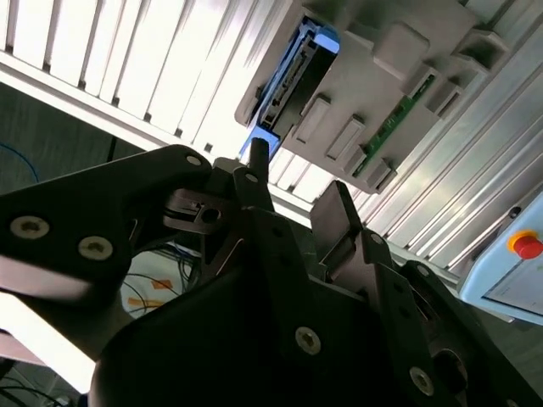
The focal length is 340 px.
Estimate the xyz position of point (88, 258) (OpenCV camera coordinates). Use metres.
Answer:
(-0.035, 0.011, 0.065)

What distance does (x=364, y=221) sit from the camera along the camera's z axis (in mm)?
473

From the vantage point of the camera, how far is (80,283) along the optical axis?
0.061 meters

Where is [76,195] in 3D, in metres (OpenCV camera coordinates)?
(-0.045, -0.001, 0.077)

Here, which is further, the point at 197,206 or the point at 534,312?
the point at 534,312

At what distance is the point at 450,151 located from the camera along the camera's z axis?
41.2 centimetres

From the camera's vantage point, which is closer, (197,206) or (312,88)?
(197,206)

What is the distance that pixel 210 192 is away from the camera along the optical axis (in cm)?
10.8

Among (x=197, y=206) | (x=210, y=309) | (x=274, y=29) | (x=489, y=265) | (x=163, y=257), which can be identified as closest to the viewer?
(x=210, y=309)

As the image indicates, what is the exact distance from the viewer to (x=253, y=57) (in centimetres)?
36.4

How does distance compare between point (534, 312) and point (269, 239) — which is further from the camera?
point (534, 312)

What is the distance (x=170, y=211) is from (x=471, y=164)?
428 mm

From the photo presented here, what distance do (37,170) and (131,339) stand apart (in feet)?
5.402

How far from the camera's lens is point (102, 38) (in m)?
0.358

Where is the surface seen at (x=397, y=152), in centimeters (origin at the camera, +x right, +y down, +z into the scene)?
(15.4, -6.0, 40.7)

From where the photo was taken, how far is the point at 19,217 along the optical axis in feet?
0.215

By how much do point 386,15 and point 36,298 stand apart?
1.229 ft

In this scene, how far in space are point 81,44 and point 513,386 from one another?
443mm

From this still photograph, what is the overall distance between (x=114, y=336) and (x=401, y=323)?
0.065m

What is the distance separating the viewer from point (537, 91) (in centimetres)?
37.3

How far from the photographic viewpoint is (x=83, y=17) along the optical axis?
13.67 inches

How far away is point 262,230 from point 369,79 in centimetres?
32.7

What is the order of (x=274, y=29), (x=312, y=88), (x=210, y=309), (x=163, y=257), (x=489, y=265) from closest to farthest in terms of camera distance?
(x=210, y=309)
(x=312, y=88)
(x=274, y=29)
(x=489, y=265)
(x=163, y=257)
